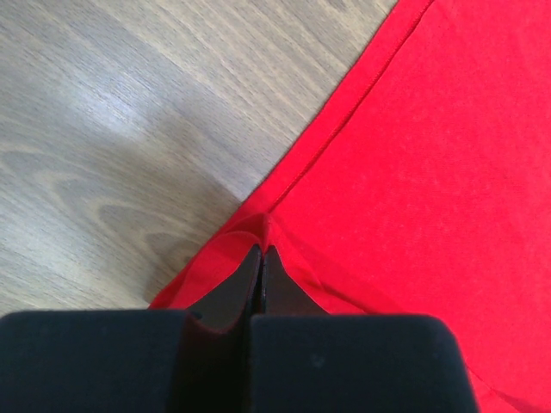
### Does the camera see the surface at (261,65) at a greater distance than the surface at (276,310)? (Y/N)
Y

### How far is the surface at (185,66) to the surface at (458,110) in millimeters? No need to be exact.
roughly 178 mm

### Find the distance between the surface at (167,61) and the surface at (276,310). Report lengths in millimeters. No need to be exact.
It's about 138 mm.

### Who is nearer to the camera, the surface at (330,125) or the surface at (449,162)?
The surface at (330,125) sits closer.

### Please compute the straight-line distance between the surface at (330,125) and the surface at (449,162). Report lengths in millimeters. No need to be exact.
96 mm

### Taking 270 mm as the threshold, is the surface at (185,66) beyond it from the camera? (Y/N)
N

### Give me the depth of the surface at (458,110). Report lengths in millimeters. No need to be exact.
Maybe 225 mm.

